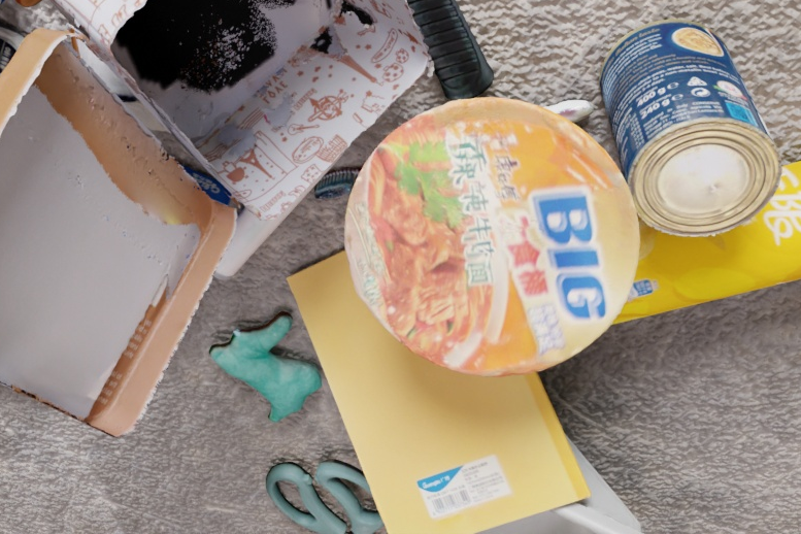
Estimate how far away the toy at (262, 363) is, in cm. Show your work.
Opposite edges: (236, 329), (284, 418)
Real size ≈ 7.8 cm
Apparent size = √((284 - 236)² + (418 - 329)²) = 101 px
Focal length ≈ 950 px
Distance from the camera = focal length × real size / apparent size = 950 × 7.8 / 101 = 73.4 cm
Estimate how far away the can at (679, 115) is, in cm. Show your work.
Opposite edges: (652, 23), (727, 231)
Real size ≈ 12.1 cm
Apparent size = √((727 - 652)² + (231 - 23)²) = 221 px
Distance from the camera = focal length × real size / apparent size = 950 × 12.1 / 221 = 52.0 cm
